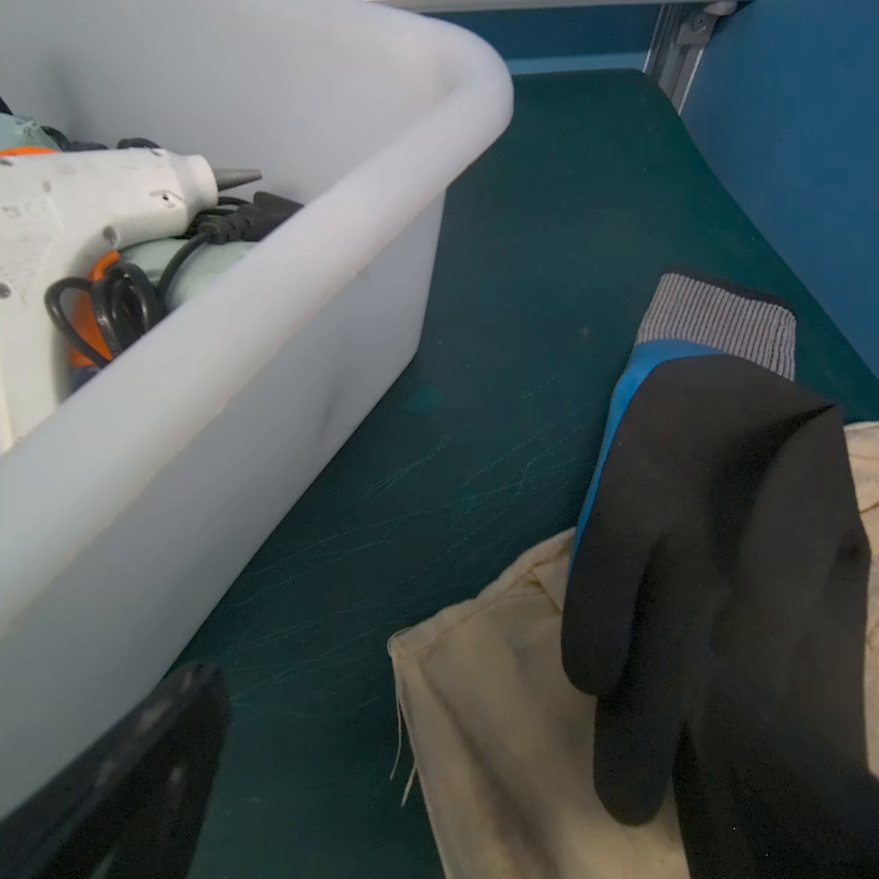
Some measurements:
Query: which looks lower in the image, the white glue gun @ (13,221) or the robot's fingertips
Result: The robot's fingertips
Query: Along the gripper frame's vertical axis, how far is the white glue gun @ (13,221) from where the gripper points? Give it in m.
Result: Up 0.070m
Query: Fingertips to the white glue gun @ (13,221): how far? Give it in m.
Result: Approx. 0.186m
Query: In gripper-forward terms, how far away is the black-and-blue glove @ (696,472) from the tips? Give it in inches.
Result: Approx. 4.3in
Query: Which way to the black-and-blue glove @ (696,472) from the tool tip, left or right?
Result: Right
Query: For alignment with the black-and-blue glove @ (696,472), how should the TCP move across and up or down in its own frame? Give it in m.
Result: Right 0.100m; down 0.021m
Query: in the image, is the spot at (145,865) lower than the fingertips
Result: Yes
